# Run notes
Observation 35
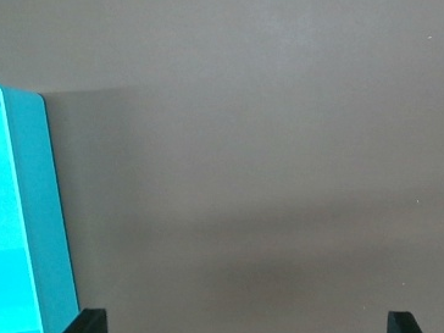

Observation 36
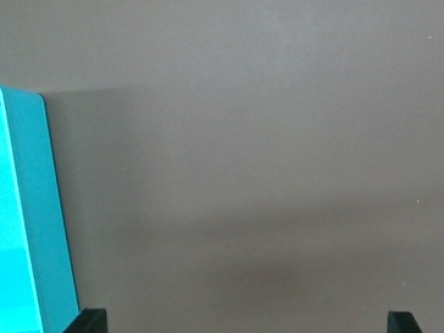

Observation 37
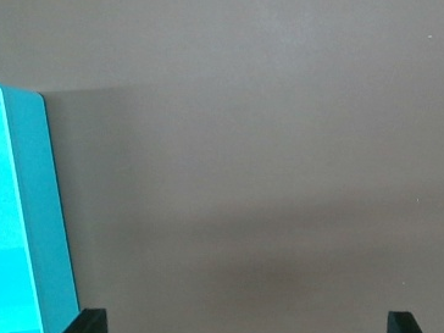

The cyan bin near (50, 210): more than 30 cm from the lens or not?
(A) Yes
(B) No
(A) Yes
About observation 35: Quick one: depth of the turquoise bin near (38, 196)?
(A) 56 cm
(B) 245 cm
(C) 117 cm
(A) 56 cm
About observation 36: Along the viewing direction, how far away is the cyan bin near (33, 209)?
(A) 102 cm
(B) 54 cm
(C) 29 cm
(B) 54 cm
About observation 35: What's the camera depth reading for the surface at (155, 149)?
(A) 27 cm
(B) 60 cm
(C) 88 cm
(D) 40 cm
(B) 60 cm
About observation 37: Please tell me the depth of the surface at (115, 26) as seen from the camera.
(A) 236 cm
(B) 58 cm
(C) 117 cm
(B) 58 cm
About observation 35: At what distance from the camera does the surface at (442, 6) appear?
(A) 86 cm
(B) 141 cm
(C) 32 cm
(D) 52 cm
(D) 52 cm
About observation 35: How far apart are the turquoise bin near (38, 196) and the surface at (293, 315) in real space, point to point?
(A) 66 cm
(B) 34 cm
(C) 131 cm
(B) 34 cm
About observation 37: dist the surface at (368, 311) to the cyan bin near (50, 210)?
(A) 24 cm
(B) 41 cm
(B) 41 cm
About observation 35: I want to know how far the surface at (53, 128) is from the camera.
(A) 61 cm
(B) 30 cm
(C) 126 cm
(A) 61 cm
